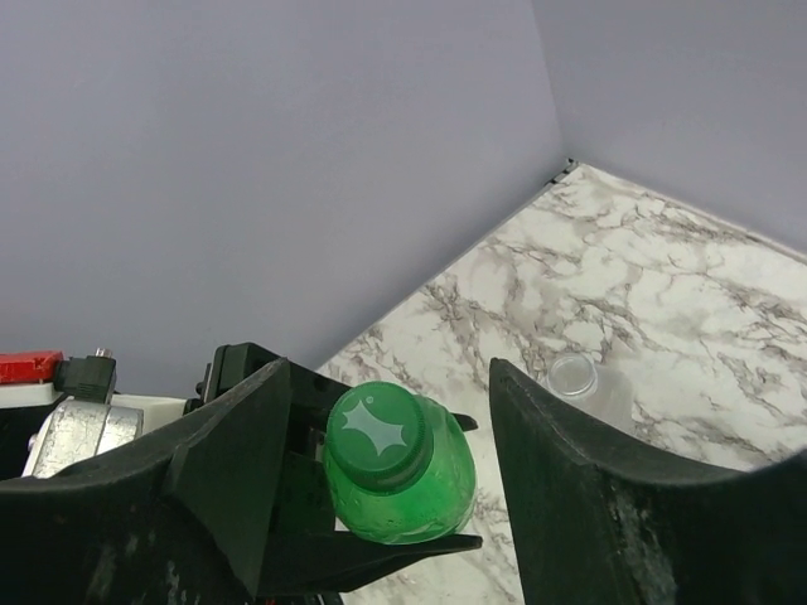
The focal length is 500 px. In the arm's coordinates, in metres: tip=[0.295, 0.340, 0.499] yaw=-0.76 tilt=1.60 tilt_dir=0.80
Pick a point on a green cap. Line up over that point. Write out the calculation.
Green cap: at (380, 441)
Spot straight below the gripper: (444, 444)
Error right in the image ~ -0.006 m
Error up in the image ~ -0.017 m
Image right, in the arm's axes = (cos(yaw), sin(yaw)) = (cos(-0.76), sin(-0.76)) = (0.725, -0.689)
Image up, in the arm's axes = (-sin(yaw), cos(yaw)) = (0.689, 0.725)
Move = error right * image right + error up * image up = -0.006 * (0.725, -0.689) + (-0.017) * (0.689, 0.725) = (-0.016, -0.008) m
Target = tip + move = (0.295, 0.340) + (-0.016, -0.008) = (0.279, 0.332) m
Length of the move = sqrt((-0.016)**2 + (-0.008)**2) = 0.018 m
Lined up already (within 0.02 m)? 0.018 < 0.02, so yes
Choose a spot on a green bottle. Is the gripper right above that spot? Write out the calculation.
Green bottle: at (399, 463)
Spot straight below the gripper: (444, 444)
Error right in the image ~ -0.002 m
Error up in the image ~ -0.023 m
Image right, in the arm's axes = (cos(yaw), sin(yaw)) = (cos(-0.76), sin(-0.76)) = (0.725, -0.689)
Image up, in the arm's axes = (-sin(yaw), cos(yaw)) = (0.689, 0.725)
Move = error right * image right + error up * image up = -0.002 * (0.725, -0.689) + (-0.023) * (0.689, 0.725) = (-0.017, -0.015) m
Target = tip + move = (0.295, 0.340) + (-0.017, -0.015) = (0.278, 0.325) m
Length of the move = sqrt((-0.017)**2 + (-0.015)**2) = 0.023 m
Lined up (within 0.02 m)? 0.023 >= 0.02, so no
